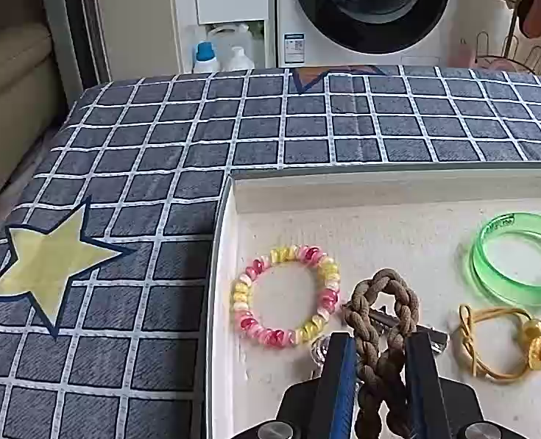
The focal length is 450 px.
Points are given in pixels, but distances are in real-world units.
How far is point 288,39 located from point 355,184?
1.262 meters

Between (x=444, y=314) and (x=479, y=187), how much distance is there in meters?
0.114

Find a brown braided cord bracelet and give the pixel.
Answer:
[383, 315]

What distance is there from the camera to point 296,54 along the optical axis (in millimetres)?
1457

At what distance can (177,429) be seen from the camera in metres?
0.217

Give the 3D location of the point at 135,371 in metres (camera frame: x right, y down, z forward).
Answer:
(-0.081, 0.085, 0.244)

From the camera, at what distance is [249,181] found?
1.017 ft

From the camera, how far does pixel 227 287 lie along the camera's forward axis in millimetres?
268

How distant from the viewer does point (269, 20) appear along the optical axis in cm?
141.0

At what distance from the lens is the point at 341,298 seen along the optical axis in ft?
0.860

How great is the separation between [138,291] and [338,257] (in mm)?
133

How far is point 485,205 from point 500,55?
1335 mm

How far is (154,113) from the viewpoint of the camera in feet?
1.488

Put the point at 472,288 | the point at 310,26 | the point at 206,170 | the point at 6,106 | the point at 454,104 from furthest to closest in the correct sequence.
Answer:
1. the point at 310,26
2. the point at 6,106
3. the point at 454,104
4. the point at 206,170
5. the point at 472,288

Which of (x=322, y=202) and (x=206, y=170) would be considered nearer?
(x=322, y=202)

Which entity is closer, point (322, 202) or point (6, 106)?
point (322, 202)

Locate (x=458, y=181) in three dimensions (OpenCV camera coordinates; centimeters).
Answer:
(13.4, -2.8, 30.6)

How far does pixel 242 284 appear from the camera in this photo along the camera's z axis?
27.2 cm
